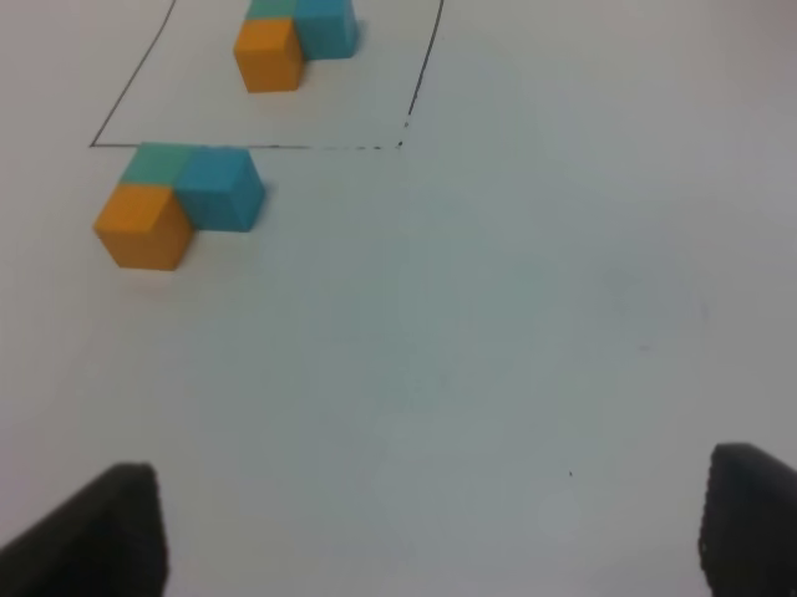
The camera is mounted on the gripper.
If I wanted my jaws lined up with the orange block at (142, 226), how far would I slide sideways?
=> Left by 14.0 cm
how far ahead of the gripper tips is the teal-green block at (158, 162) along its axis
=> 36.9 cm
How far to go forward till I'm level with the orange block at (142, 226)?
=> 32.3 cm
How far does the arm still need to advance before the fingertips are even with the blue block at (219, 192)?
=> 34.1 cm
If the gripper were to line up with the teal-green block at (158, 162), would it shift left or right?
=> Left
